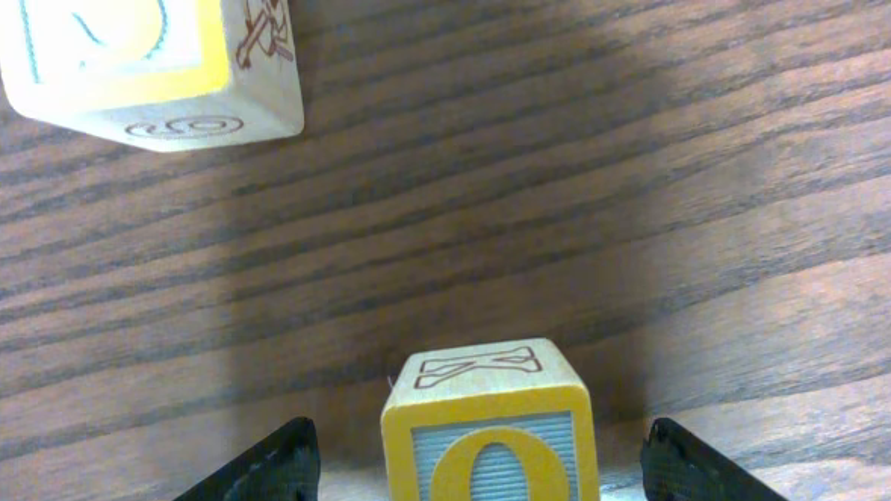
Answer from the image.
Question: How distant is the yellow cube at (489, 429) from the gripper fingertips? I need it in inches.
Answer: The distance separating the yellow cube at (489, 429) from the fingertips is 1.2 inches.

